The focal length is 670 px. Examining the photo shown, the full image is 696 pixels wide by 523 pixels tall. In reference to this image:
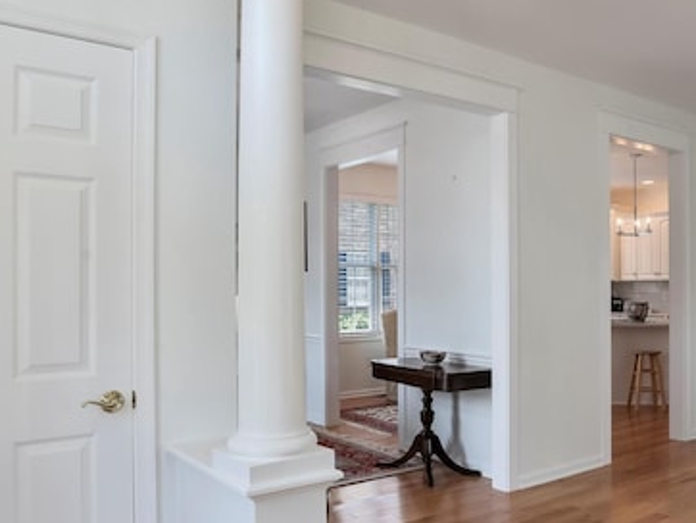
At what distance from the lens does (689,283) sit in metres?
5.34

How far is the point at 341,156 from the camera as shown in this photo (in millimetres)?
6335

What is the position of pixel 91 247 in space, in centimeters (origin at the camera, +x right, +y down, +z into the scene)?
(-82, -5, 235)

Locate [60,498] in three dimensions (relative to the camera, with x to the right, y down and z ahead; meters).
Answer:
(-0.89, 0.75, 2.26)

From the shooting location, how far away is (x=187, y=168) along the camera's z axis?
250cm

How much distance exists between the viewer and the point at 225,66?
2605mm

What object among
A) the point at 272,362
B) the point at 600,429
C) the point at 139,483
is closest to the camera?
the point at 272,362

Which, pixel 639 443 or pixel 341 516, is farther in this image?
pixel 639 443

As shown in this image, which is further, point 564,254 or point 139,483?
point 564,254

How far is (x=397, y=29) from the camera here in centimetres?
377

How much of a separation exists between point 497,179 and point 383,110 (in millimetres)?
1818

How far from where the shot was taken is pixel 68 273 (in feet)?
7.57

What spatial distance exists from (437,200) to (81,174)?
3223mm

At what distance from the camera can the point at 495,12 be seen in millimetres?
3779

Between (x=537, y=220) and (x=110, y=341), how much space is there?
9.46ft

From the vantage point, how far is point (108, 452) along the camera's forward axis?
2.34 m

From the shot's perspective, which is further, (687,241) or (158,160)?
(687,241)

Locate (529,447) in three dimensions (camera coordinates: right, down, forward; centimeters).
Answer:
(119, 121, 421)

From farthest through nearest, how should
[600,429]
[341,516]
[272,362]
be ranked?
[600,429] → [341,516] → [272,362]

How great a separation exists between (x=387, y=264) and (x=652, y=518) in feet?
17.4

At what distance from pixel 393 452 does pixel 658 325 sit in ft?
11.7

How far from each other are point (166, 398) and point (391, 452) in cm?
315

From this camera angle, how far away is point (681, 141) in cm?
528
